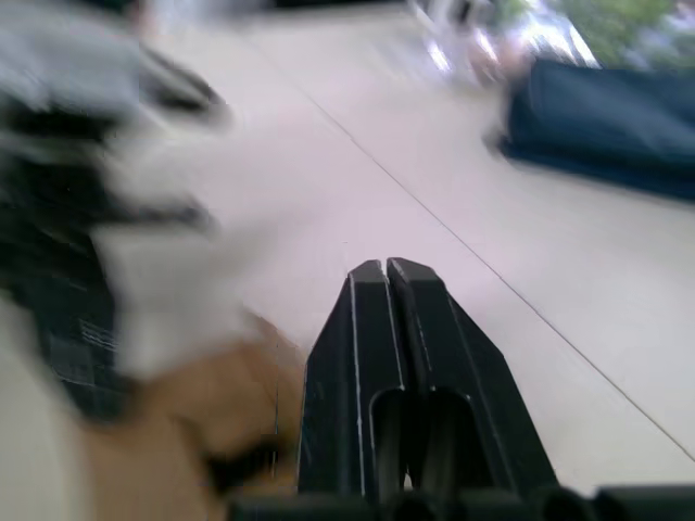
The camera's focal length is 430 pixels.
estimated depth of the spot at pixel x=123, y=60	12.5 cm
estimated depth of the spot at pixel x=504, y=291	28.7 cm
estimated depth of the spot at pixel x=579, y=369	24.8 cm
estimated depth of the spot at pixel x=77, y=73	12.1 cm
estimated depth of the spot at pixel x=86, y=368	13.3 cm
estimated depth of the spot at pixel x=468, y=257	30.9 cm
